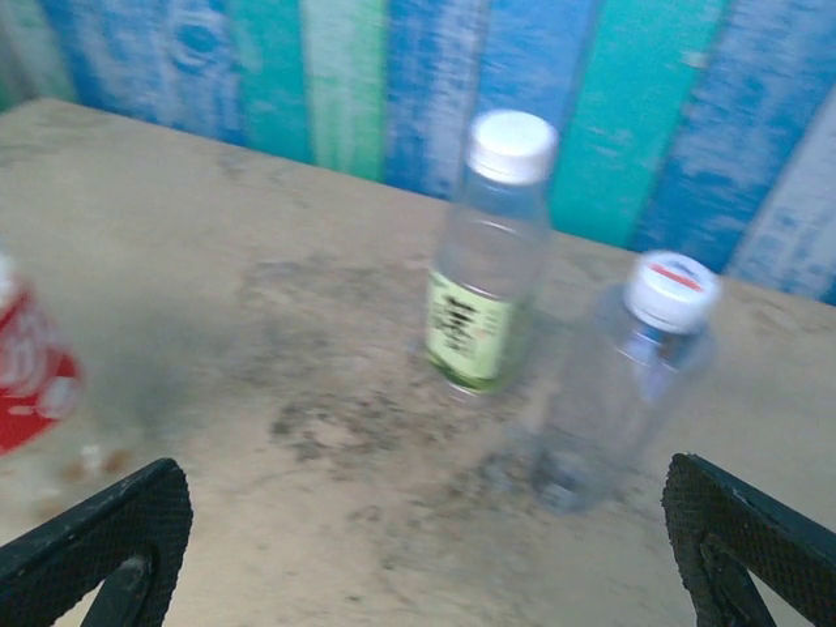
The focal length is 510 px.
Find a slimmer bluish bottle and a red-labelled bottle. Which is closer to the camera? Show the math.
Slimmer bluish bottle: pixel (608, 412), depth ≈ 24.6 cm
Red-labelled bottle: pixel (29, 372), depth ≈ 22.0 cm
Comparison: 22.0 < 24.6
Answer: red-labelled bottle
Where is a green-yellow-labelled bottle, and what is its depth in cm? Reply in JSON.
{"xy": [481, 320], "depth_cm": 30.3}
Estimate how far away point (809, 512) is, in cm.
33.2
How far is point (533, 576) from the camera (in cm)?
29.7
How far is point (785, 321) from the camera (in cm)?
45.9
